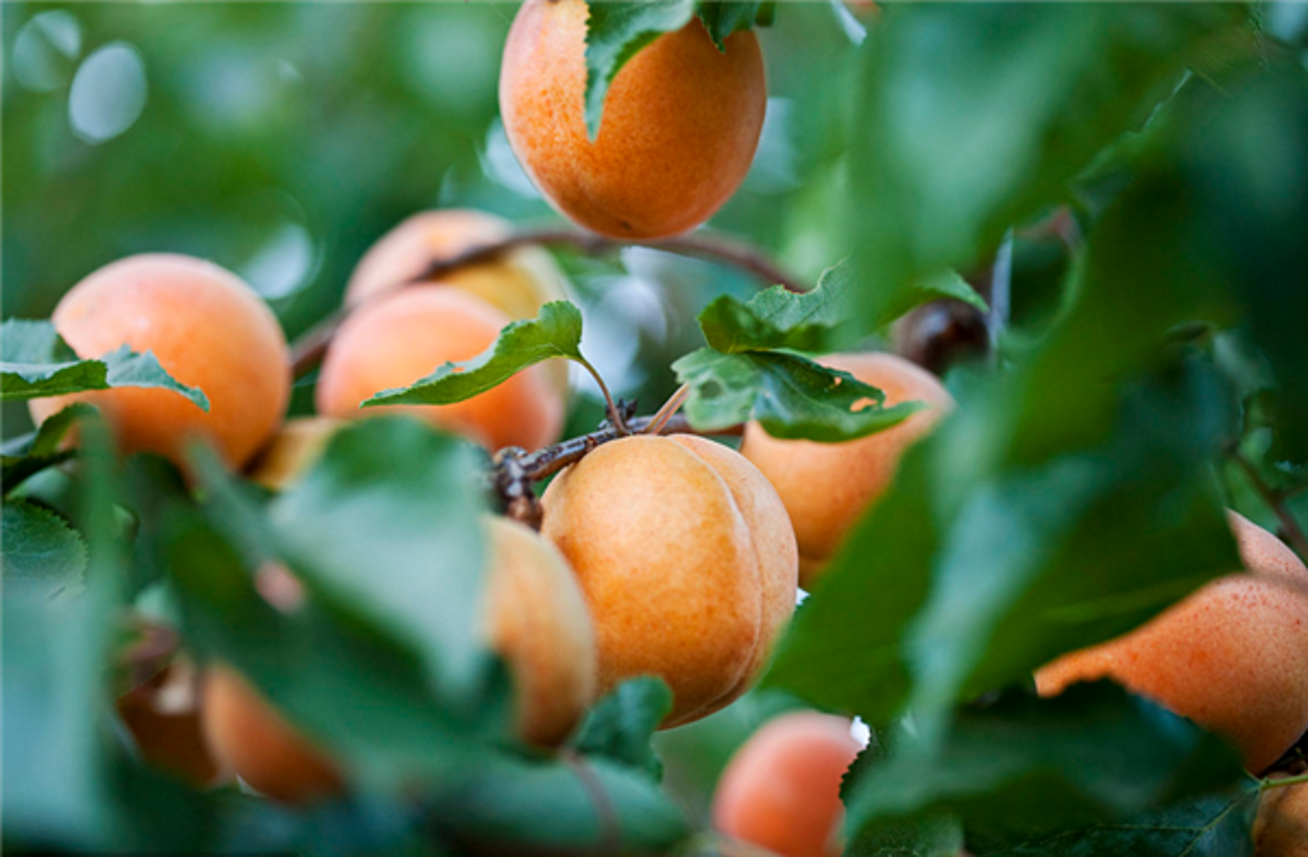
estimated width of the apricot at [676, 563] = 2 inches
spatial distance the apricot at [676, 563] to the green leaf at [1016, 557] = 4 inches
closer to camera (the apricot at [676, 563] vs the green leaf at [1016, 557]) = The green leaf
